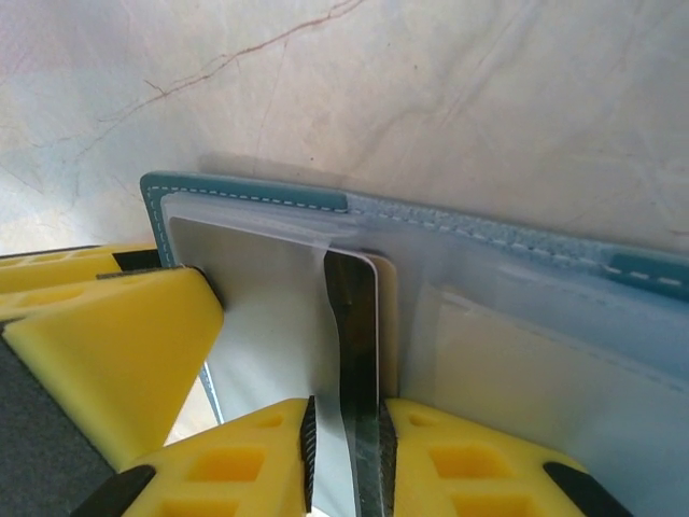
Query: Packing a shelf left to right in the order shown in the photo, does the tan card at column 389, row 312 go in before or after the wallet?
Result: Before
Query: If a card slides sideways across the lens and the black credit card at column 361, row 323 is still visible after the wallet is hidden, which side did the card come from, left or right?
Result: Right
